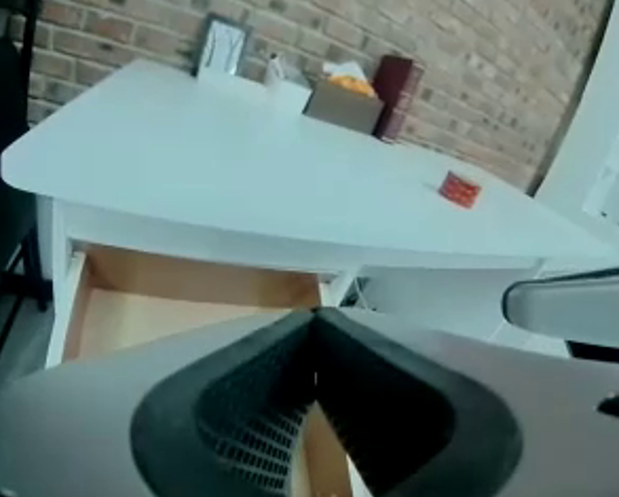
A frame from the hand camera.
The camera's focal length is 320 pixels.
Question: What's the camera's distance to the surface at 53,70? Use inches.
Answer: 21.2in.

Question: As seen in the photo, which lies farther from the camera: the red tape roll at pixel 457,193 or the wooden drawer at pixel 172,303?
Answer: The red tape roll.

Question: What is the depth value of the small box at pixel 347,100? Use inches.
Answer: 27.8in.

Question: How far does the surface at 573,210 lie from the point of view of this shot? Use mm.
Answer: 1278mm.

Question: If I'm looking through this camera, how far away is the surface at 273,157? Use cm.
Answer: 37.2cm.

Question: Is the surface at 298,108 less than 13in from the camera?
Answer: No.

